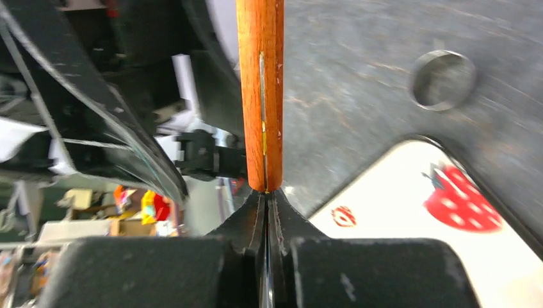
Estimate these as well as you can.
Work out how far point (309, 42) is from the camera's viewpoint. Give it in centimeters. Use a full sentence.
The z-distance from the camera to point (309, 42) is 49.2 centimeters.
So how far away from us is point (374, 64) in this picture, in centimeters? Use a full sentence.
In camera coordinates, point (374, 64) has a depth of 38.0 centimeters.
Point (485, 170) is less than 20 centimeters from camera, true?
no
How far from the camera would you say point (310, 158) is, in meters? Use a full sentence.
The distance from the camera to point (310, 158) is 0.453 meters.
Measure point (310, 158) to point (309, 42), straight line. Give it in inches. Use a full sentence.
The real-world distance between point (310, 158) and point (309, 42) is approximately 8.3 inches.
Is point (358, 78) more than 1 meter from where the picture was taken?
no
